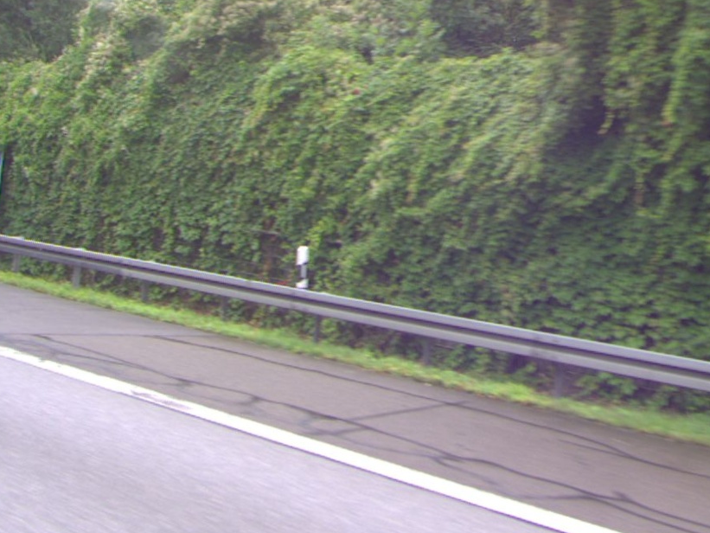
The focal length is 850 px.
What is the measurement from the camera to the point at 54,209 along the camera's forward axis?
1997 cm

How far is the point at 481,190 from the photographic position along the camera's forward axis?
12.1 m

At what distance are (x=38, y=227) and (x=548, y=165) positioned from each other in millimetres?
13403

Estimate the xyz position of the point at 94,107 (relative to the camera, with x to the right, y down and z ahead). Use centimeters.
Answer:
(-523, -316, 1879)

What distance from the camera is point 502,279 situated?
12.2 metres

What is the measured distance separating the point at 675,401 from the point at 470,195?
4065 mm

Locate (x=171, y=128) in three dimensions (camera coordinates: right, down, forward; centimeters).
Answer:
(-344, -255, 1731)

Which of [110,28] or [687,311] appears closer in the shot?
[687,311]

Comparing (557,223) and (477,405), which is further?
(557,223)

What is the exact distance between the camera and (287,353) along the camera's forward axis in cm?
1116

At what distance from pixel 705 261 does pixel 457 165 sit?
398cm

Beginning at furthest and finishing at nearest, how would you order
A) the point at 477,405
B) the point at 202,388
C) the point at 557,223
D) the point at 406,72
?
1. the point at 406,72
2. the point at 557,223
3. the point at 477,405
4. the point at 202,388

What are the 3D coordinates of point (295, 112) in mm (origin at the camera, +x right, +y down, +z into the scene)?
(-978, -2568, 15154)

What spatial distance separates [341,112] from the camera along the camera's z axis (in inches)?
552

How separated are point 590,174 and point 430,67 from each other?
370cm

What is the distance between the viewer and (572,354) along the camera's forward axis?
9.61 metres

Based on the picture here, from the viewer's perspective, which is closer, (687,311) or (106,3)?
(687,311)

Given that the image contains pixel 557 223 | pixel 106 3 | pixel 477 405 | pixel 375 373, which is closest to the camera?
pixel 477 405

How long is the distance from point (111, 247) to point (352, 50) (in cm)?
665

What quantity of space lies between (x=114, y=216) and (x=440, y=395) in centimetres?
1126

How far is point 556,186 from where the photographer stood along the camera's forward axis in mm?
11431

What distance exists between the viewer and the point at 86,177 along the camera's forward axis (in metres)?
18.8

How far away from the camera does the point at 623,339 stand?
1132 cm
